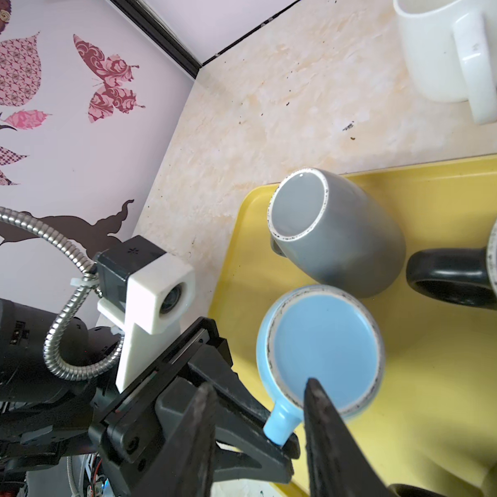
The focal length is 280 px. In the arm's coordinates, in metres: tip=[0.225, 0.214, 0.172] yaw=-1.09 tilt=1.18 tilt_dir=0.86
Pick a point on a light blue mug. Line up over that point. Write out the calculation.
Light blue mug: pixel (319, 338)
Going straight down, the gripper lands at: (413, 416)
Offset right in the image ~ -0.003 m
Offset up in the image ~ 0.029 m
Image right, in the arm's axes = (cos(yaw), sin(yaw)) = (cos(-1.09), sin(-1.09)) = (0.462, -0.887)
Image up, in the arm's axes = (-sin(yaw), cos(yaw)) = (0.887, 0.462)
Move = offset right * image right + offset up * image up = -0.003 * (0.462, -0.887) + 0.029 * (0.887, 0.462) = (0.024, 0.016) m
Target = tip + move = (0.225, 0.214) + (0.024, 0.016) = (0.249, 0.230) m
Distance to move = sqrt(0.024**2 + 0.016**2) = 0.029 m
Lined up before the move (within 0.02 m)? 0.029 >= 0.02, so no
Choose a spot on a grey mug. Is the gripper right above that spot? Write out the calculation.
Grey mug: pixel (333, 232)
Going straight down, the gripper lands at: (413, 416)
Offset right in the image ~ 0.009 m (measured parallel to the ground, though from here the point appears left of the landing spot)
Offset up in the image ~ 0.089 m
Image right, in the arm's axes = (cos(yaw), sin(yaw)) = (cos(-1.09), sin(-1.09)) = (0.462, -0.887)
Image up, in the arm's axes = (-sin(yaw), cos(yaw)) = (0.887, 0.462)
Move = offset right * image right + offset up * image up = 0.009 * (0.462, -0.887) + 0.089 * (0.887, 0.462) = (0.083, 0.033) m
Target = tip + move = (0.225, 0.214) + (0.083, 0.033) = (0.308, 0.247) m
Distance to move = sqrt(0.083**2 + 0.033**2) = 0.089 m
Lined up (within 0.02 m)? 0.089 >= 0.02, so no
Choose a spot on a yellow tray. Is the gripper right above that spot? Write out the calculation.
Yellow tray: pixel (474, 399)
Going straight down, the gripper lands at: (413, 416)
Offset right in the image ~ 0.039 m
Offset up in the image ~ 0.008 m
Image right, in the arm's axes = (cos(yaw), sin(yaw)) = (cos(-1.09), sin(-1.09)) = (0.462, -0.887)
Image up, in the arm's axes = (-sin(yaw), cos(yaw)) = (0.887, 0.462)
Move = offset right * image right + offset up * image up = 0.039 * (0.462, -0.887) + 0.008 * (0.887, 0.462) = (0.025, -0.031) m
Target = tip + move = (0.225, 0.214) + (0.025, -0.031) = (0.250, 0.183) m
Distance to move = sqrt(0.025**2 + (-0.031)**2) = 0.040 m
Lined up (within 0.02 m)? 0.040 >= 0.02, so no
